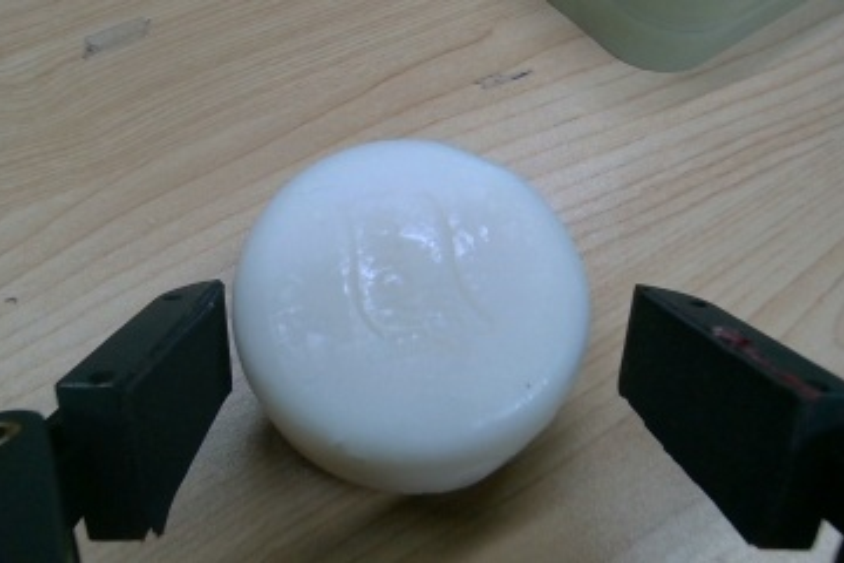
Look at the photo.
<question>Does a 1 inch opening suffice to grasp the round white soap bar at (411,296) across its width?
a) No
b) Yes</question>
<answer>a) No</answer>
